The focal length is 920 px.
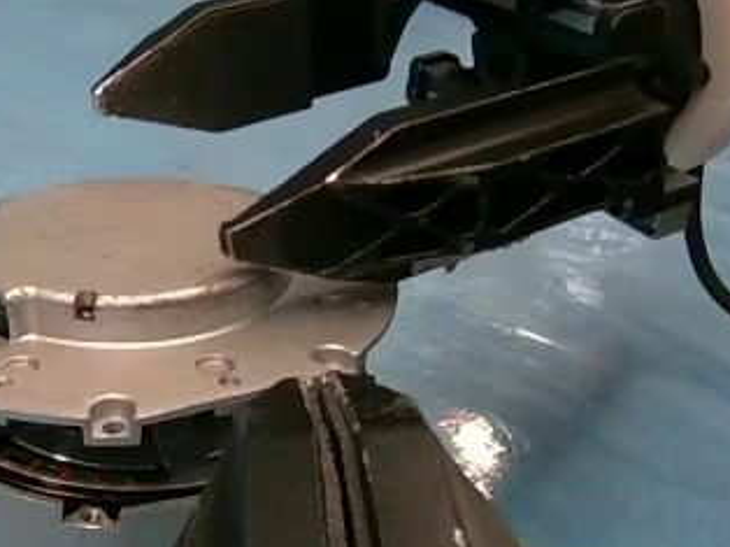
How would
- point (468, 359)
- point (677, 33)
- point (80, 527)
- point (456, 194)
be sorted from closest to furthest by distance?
point (80, 527) < point (456, 194) < point (677, 33) < point (468, 359)

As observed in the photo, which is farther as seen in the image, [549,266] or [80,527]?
[549,266]

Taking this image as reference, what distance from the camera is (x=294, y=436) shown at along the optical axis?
81 millimetres

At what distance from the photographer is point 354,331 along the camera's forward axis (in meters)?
0.14

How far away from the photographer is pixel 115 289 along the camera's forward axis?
12.7 centimetres

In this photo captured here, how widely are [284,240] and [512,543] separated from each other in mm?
72

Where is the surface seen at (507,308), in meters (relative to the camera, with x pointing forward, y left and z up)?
(0.274, -0.040, -0.011)

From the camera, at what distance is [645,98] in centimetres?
16.3

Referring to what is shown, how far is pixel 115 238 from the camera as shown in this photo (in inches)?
5.62

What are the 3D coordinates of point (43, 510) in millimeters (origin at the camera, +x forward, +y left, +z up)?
(116, 42, -32)

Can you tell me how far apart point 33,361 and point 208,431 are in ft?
0.09

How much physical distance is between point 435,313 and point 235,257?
131 millimetres

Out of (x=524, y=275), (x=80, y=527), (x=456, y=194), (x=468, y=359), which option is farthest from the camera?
(x=524, y=275)

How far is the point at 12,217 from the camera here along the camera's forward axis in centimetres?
14.8

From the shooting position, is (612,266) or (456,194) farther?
(612,266)

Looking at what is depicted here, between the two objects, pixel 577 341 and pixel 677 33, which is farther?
pixel 577 341

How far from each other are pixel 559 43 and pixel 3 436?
11.4 centimetres

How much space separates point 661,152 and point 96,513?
0.378 feet

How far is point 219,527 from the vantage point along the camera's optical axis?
72 millimetres

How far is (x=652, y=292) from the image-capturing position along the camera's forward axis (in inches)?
12.19

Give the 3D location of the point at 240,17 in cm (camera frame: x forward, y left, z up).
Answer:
(17.7, 2.4, 5.0)

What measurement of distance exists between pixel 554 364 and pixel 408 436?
17.8 centimetres

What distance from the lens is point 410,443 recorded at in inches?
3.19
